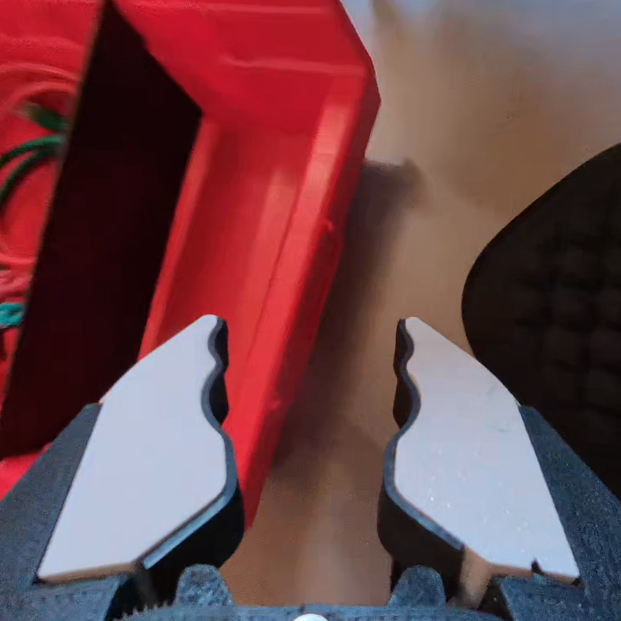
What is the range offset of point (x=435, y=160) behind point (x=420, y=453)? ~14cm
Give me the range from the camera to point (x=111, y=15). ~18cm
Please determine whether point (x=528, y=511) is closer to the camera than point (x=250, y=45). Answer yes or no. Yes
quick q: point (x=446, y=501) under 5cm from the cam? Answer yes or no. No
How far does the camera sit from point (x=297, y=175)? ~23cm
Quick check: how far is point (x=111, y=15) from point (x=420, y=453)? ~20cm
